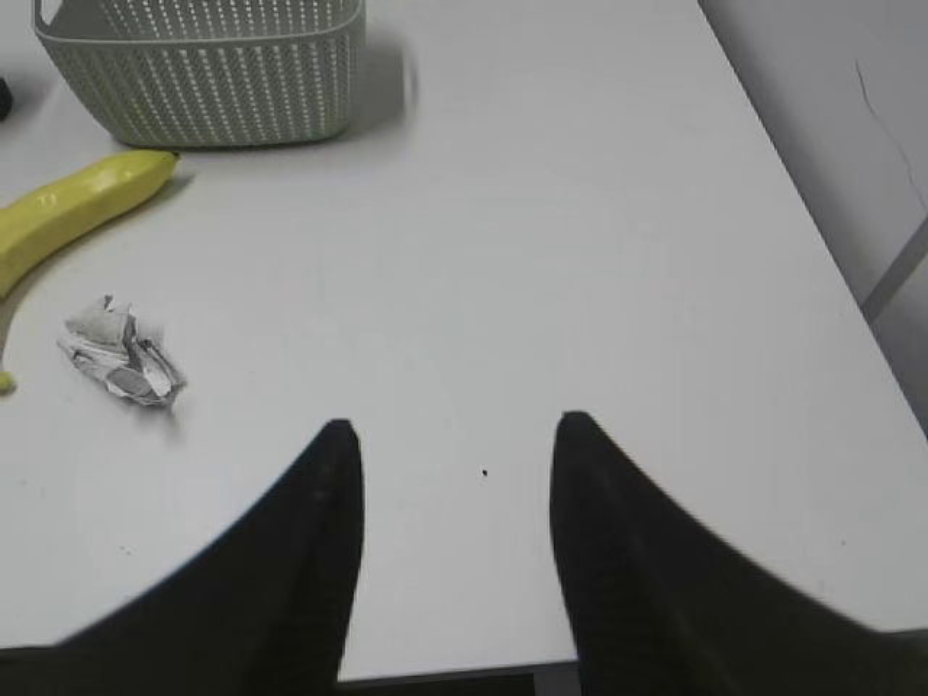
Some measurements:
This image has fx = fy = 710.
[request] How far across, left or right, is the waste paper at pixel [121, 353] from the jaws in inches? Return JSON. Positive means left.
[reply] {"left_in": 7.3}
[request] With 5.4 inches more along my pointing direction, would I still be short of the waste paper? Return JSON.
[reply] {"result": true}
